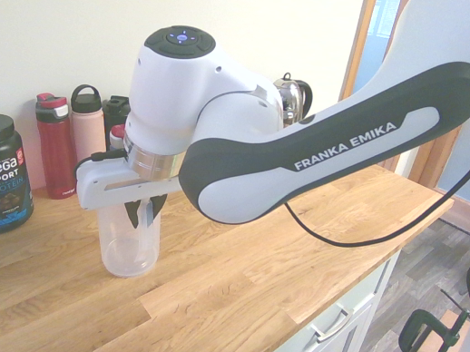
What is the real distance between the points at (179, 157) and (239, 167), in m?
0.140
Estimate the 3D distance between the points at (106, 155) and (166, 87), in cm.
13.9
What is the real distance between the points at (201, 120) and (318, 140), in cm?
13.1
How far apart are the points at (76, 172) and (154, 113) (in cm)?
14.3
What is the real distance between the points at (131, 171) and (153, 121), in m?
0.105
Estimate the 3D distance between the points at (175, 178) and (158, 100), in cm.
17.4
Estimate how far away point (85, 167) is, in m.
0.437
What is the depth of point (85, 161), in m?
0.434
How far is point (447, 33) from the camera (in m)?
0.258
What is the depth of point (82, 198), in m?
0.460
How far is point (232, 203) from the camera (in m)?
0.316
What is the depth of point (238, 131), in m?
0.326
